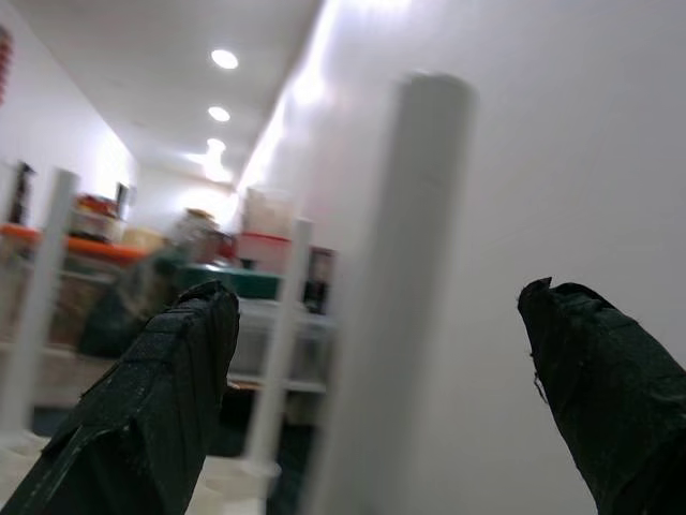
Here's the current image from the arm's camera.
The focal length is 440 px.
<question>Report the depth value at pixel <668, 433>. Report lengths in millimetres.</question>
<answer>~61 mm</answer>
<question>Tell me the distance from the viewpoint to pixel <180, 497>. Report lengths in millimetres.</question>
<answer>~69 mm</answer>
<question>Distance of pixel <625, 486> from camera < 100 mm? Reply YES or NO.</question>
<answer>YES</answer>
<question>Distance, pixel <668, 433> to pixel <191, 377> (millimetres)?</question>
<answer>~74 mm</answer>
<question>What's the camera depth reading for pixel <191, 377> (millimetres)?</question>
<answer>~76 mm</answer>
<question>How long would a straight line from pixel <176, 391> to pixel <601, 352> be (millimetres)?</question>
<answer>~71 mm</answer>
